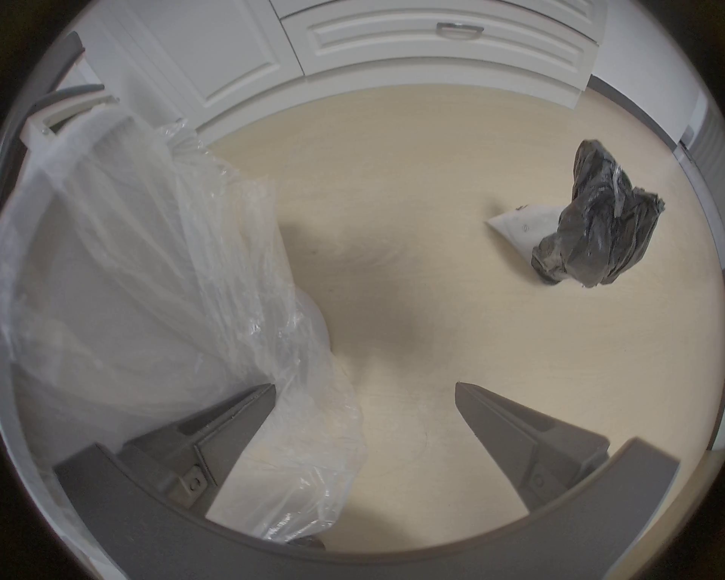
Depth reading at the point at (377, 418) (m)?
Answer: roughly 0.190 m
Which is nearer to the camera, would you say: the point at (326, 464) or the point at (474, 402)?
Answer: the point at (474, 402)
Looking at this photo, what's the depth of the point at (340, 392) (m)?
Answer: roughly 0.207 m
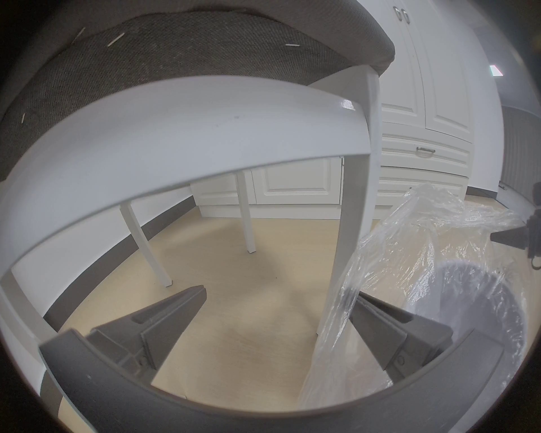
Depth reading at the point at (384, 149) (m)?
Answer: roughly 0.468 m
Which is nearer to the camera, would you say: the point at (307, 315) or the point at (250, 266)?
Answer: the point at (307, 315)
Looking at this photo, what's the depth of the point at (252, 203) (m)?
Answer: roughly 0.746 m
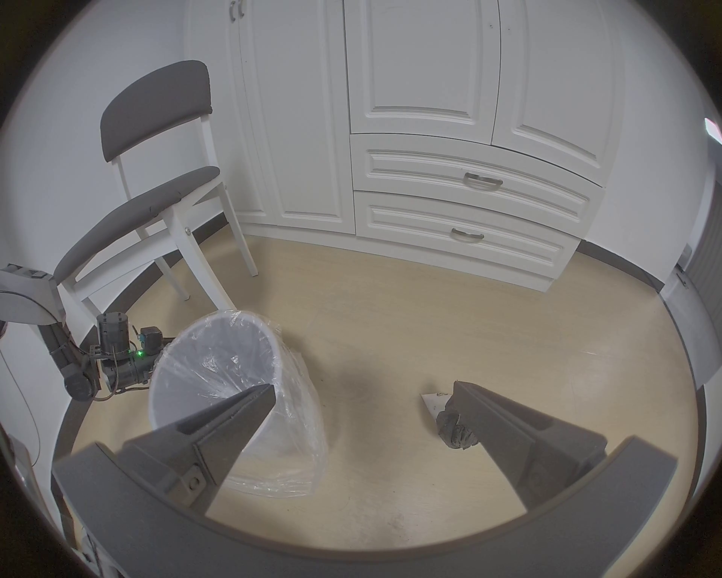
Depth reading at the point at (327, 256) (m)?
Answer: roughly 0.804 m
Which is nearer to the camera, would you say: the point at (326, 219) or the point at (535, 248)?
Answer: the point at (535, 248)
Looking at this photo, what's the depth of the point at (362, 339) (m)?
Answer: roughly 0.519 m
